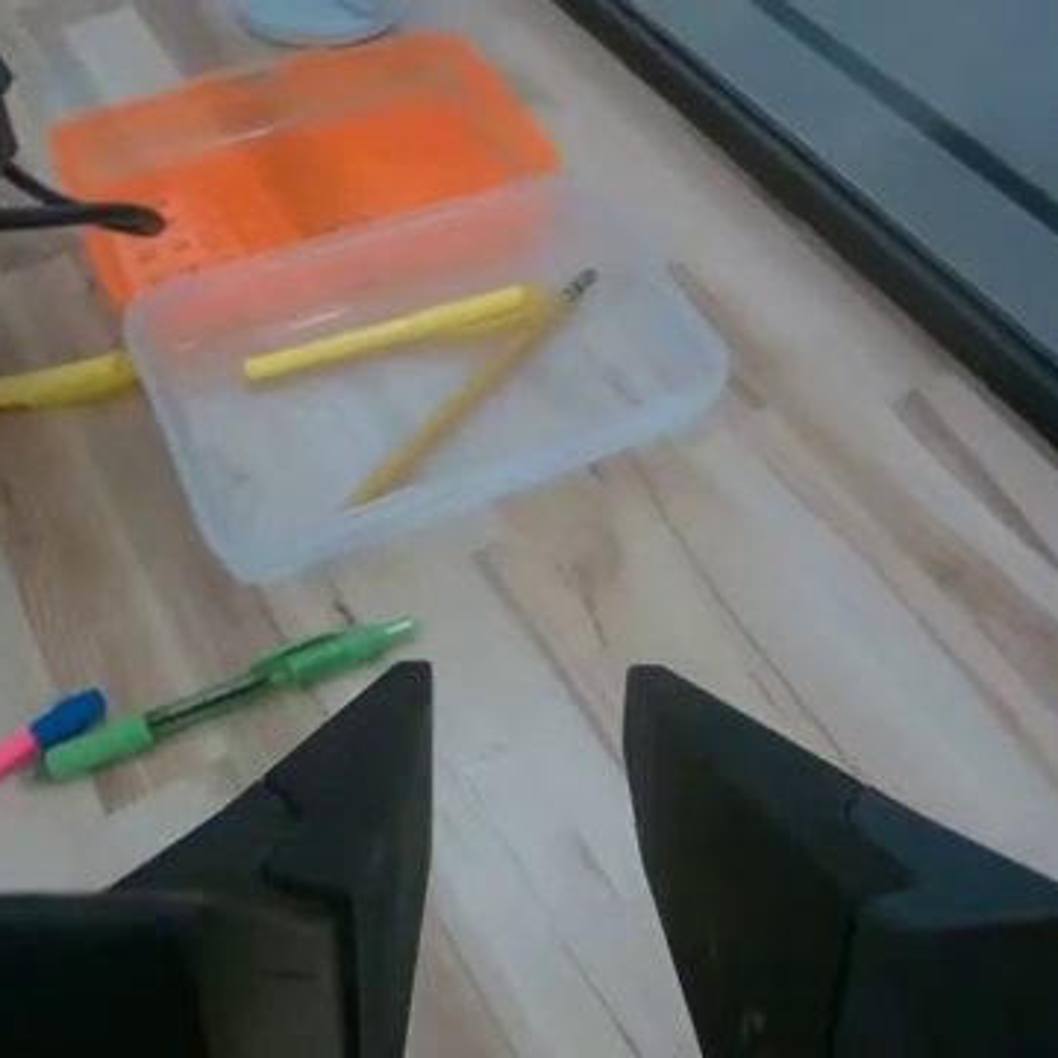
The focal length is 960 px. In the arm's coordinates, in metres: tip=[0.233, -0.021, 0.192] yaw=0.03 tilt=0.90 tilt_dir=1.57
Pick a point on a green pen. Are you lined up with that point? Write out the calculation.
Green pen: at (336, 650)
Going straight down, the gripper lands at: (447, 960)
Gap right in the picture ~ -0.040 m
Gap up in the picture ~ 0.100 m
Picture right, in the arm's axes = (cos(yaw), sin(yaw)) = (cos(0.03), sin(0.03)) = (1.000, 0.030)
Picture up, in the arm's axes = (-sin(yaw), cos(yaw)) = (-0.030, 1.000)
Move = gap right * picture right + gap up * picture up = -0.040 * (1.000, 0.030) + 0.100 * (-0.030, 1.000) = (-0.043, 0.099) m
Goal = tip + move = (0.233, -0.021) + (-0.043, 0.099) = (0.190, 0.078) m
Length of the move = sqrt((-0.043)**2 + 0.099**2) = 0.108 m
Lined up (within 0.02 m)? 0.108 >= 0.02, so no
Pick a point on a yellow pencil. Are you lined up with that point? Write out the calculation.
Yellow pencil: at (395, 471)
Going straight down, the gripper lands at: (447, 960)
Gap right in the picture ~ -0.023 m
Gap up in the picture ~ 0.181 m
Picture right, in the arm's axes = (cos(yaw), sin(yaw)) = (cos(0.03), sin(0.03)) = (1.000, 0.030)
Picture up, in the arm's axes = (-sin(yaw), cos(yaw)) = (-0.030, 1.000)
Move = gap right * picture right + gap up * picture up = -0.023 * (1.000, 0.030) + 0.181 * (-0.030, 1.000) = (-0.028, 0.180) m
Goal = tip + move = (0.233, -0.021) + (-0.028, 0.180) = (0.205, 0.159) m
Length of the move = sqrt((-0.028)**2 + 0.180**2) = 0.182 m
Lined up (within 0.02 m)? 0.182 >= 0.02, so no
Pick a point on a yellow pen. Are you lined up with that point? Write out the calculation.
Yellow pen: at (101, 377)
Going straight down, the gripper lands at: (447, 960)
Gap right in the picture ~ -0.146 m
Gap up in the picture ~ 0.222 m
Picture right, in the arm's axes = (cos(yaw), sin(yaw)) = (cos(0.03), sin(0.03)) = (1.000, 0.030)
Picture up, in the arm's axes = (-sin(yaw), cos(yaw)) = (-0.030, 1.000)
Move = gap right * picture right + gap up * picture up = -0.146 * (1.000, 0.030) + 0.222 * (-0.030, 1.000) = (-0.153, 0.218) m
Goal = tip + move = (0.233, -0.021) + (-0.153, 0.218) = (0.080, 0.197) m
Length of the move = sqrt((-0.153)**2 + 0.218**2) = 0.266 m
Lined up (within 0.02 m)? 0.266 >= 0.02, so no
